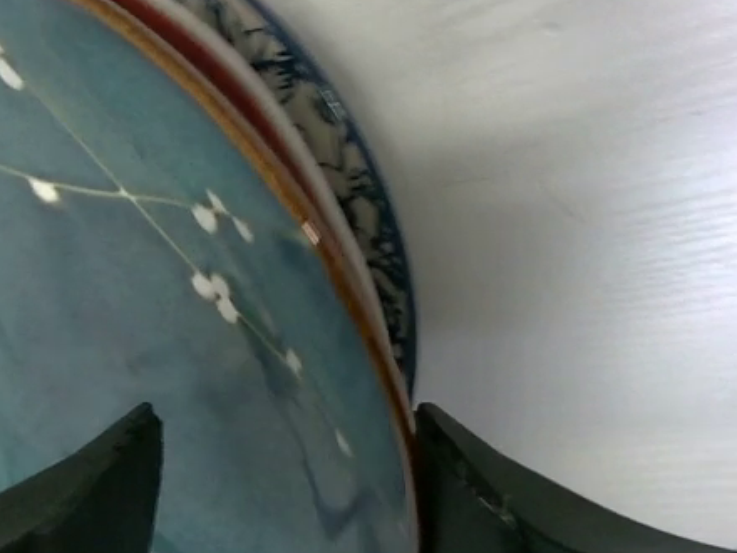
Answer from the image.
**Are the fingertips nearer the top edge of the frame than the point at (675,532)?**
yes

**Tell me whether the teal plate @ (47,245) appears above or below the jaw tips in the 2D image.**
above

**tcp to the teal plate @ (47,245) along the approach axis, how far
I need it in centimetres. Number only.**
4.2

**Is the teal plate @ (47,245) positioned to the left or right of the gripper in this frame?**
left

